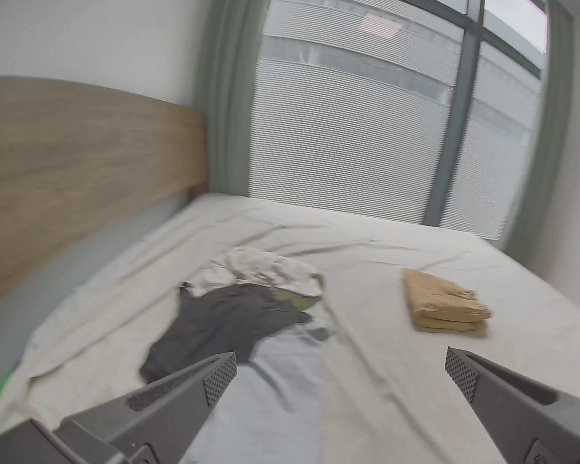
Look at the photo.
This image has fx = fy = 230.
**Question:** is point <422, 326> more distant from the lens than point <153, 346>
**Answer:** yes

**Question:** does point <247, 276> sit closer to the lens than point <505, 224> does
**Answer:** yes

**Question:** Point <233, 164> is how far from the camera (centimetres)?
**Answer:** 135.0 cm

